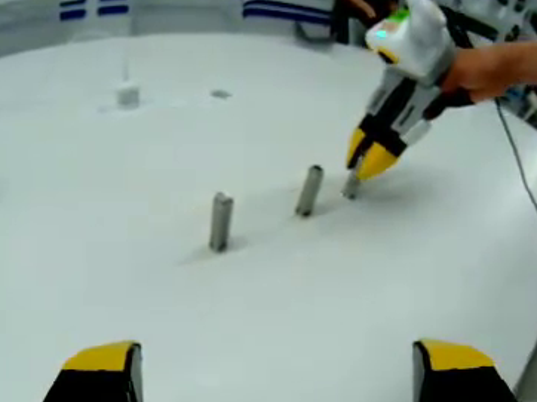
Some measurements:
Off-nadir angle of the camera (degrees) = 51 degrees
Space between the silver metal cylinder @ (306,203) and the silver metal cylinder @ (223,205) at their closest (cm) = 8.5 cm
